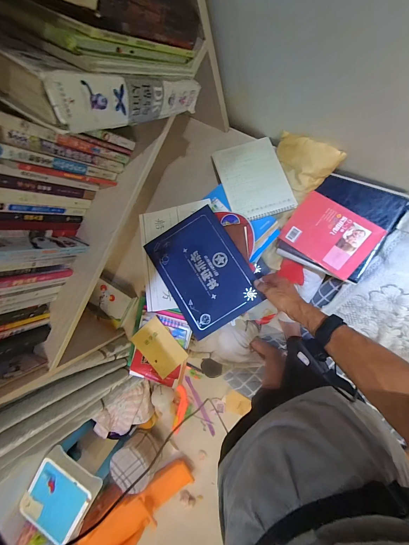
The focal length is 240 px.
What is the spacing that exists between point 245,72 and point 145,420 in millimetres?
1993

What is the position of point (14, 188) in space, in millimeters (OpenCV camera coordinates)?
(-297, -131, 374)

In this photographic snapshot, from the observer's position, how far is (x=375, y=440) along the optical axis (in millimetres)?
381

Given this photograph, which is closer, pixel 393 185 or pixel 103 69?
pixel 103 69

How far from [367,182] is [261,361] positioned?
0.93 meters

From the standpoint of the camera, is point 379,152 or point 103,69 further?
point 379,152

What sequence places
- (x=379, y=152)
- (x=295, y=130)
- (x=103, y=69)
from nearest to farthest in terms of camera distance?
(x=103, y=69) → (x=379, y=152) → (x=295, y=130)

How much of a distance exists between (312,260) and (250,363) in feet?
2.38

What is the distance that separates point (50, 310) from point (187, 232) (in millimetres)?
405

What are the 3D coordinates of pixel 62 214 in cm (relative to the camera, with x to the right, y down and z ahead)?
(-28.8, -11.8, 48.7)

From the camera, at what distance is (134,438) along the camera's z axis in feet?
5.40

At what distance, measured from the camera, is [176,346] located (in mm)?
825

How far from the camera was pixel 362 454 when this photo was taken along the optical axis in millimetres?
358

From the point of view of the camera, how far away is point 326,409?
0.43 meters

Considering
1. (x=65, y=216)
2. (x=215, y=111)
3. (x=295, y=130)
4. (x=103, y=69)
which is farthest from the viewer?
(x=215, y=111)

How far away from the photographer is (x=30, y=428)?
1.839 feet

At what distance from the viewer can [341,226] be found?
705 millimetres

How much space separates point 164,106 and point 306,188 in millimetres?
493

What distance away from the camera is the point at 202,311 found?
676 millimetres

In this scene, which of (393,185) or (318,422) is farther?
(393,185)

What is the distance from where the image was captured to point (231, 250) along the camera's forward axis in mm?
680

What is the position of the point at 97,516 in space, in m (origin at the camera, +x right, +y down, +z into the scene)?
(-0.715, 1.628, 1.601)

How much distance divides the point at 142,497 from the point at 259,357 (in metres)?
1.38
